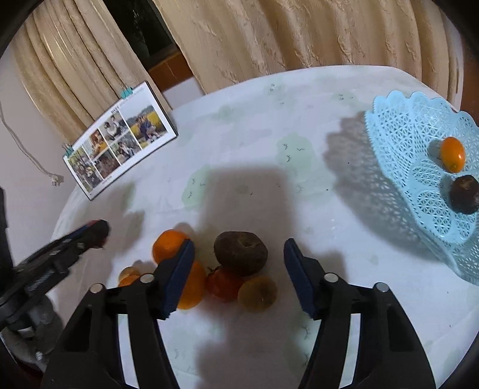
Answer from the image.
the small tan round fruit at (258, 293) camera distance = 0.105 m
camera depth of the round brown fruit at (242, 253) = 0.121 m
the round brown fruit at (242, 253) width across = 0.038 m
